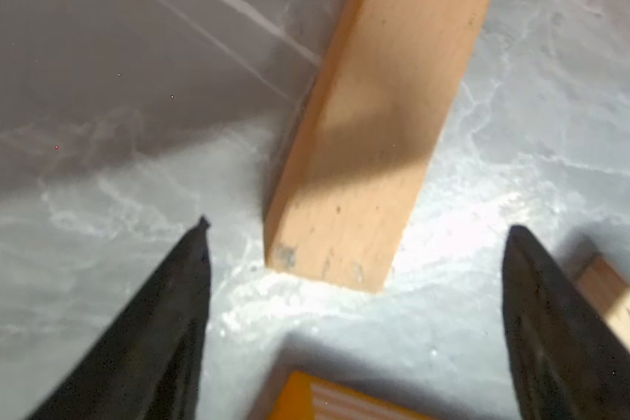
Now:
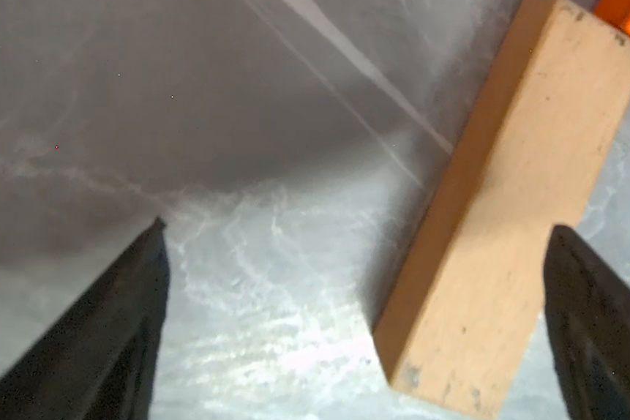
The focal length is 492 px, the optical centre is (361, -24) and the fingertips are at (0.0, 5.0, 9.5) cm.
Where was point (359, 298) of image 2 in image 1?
[237, 209]
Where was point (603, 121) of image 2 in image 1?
out of view
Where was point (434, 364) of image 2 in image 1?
[310, 243]
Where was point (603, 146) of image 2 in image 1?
[475, 21]
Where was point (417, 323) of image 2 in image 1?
[288, 206]
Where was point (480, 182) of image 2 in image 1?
[340, 71]
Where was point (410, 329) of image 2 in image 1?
[282, 213]
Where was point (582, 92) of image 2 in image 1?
out of view
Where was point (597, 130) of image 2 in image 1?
[466, 4]
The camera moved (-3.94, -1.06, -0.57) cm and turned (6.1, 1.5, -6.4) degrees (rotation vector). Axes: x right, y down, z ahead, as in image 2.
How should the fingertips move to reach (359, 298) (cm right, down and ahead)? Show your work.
Match in image 1: (237, 209)
Lens distortion: small
With the camera's turn undone = (237, 209) rotated by (-6.1, -1.5, 6.4) degrees = (186, 261)
Shift in x = 186 − 359 = -173 px
Pixels from centre = 186 − 361 = -175 px
Depth = (focal length × move right − pixels from centre × move ahead) ÷ shift = (492 × (-3.94) − (-175) × (-0.57)) ÷ (-173) = (-1938.48 − 99.75) ÷ (-173) = -2038.23 ÷ (-173) = 11.8 cm
Right of the camera ≈ 0.0 cm
Down from the camera ≈ 7.2 cm
Offset = (right, down, depth) − fingertips = (0.0, 7.2, 11.8) − (0.0, 5.0, 9.5) = (0.0, 2.2, 2.3) cm
Between the fingers? no
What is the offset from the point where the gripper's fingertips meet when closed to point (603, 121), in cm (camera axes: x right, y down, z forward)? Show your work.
Match in image 1: out of view, so can't triangulate
Estimated depth ≈ 11.7 cm
Right of the camera ≈ 5.8 cm
Down from the camera ≈ 3.2 cm
Offset = (right, down, depth) − fingertips = (5.8, 3.2, 11.7) − (0.0, 5.0, 9.5) = (5.8, -1.8, 2.2) cm
Between the fingers? no
